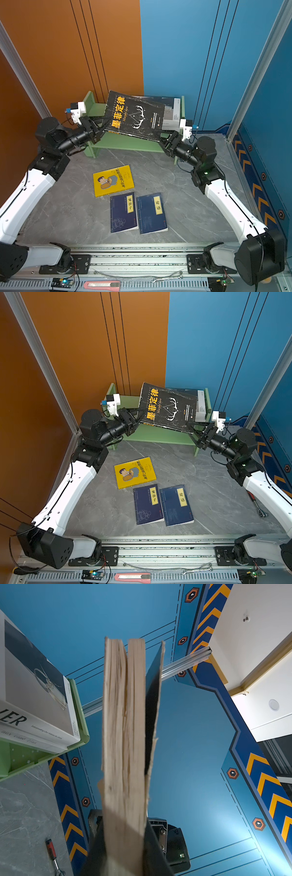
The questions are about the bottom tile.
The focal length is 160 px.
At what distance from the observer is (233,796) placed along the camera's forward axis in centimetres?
74.6

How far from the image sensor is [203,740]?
2.612 feet

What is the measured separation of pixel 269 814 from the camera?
72.8 centimetres

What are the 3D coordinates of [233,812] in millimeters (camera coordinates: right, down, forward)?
(353, 317, 734)

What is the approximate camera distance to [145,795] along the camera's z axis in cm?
7.4

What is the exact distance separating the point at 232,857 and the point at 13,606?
3.387ft

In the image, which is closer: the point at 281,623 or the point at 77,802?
the point at 77,802

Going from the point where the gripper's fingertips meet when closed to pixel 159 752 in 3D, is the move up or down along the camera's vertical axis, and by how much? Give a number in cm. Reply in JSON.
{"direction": "down", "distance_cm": 4.9}

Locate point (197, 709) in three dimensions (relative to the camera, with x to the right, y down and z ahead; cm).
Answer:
(24.1, -9.2, 82.5)

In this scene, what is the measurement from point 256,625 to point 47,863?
8.214 ft

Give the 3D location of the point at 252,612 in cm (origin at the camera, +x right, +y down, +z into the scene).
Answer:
(110.0, -115.6, 185.9)

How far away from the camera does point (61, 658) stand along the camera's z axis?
0.508 m

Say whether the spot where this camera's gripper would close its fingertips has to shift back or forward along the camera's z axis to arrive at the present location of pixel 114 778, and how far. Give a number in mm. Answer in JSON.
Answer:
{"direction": "back", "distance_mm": 24}

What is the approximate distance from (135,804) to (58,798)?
35.29 inches

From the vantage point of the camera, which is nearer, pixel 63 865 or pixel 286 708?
pixel 63 865

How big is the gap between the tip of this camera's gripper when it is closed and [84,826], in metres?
0.817

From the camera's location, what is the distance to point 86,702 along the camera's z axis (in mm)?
818

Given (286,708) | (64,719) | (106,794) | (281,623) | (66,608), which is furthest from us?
(286,708)

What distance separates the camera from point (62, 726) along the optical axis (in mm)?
318

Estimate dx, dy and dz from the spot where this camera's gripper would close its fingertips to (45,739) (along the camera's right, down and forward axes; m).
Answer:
(-0.191, -0.032, 0.214)

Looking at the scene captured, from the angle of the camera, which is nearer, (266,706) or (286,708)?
(286,708)

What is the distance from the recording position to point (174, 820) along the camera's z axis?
0.741 metres

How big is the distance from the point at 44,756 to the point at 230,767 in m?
0.731

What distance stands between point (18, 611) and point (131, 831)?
0.487m

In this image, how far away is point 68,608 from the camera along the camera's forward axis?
385mm

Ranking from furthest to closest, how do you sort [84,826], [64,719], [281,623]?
[281,623] > [84,826] > [64,719]

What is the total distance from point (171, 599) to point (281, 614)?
1682mm
